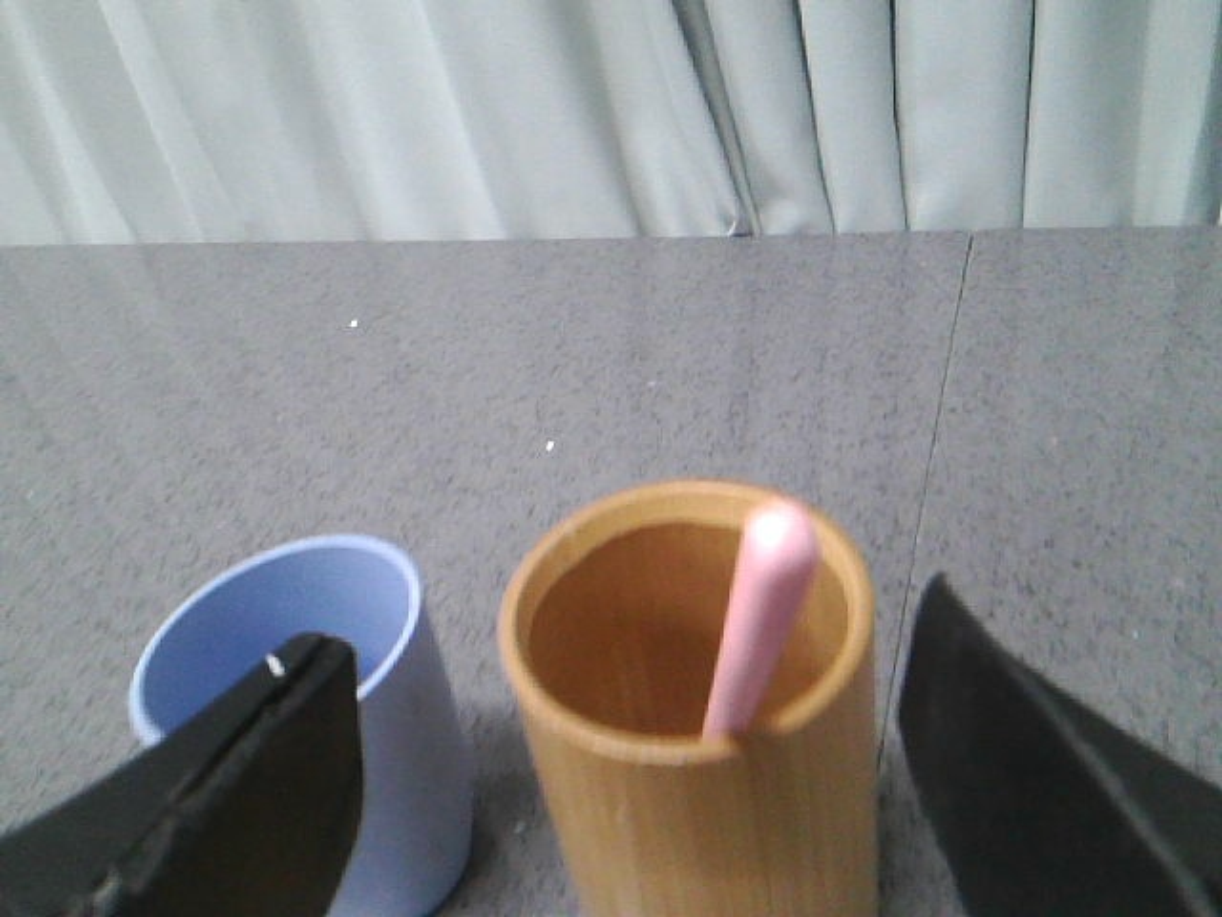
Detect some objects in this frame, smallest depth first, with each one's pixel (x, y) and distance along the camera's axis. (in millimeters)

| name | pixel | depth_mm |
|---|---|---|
| pink stick | [778, 556] | 102 |
| orange cup | [610, 627] | 249 |
| light blue cup | [409, 851] | 271 |
| white curtain | [123, 121] | 832 |

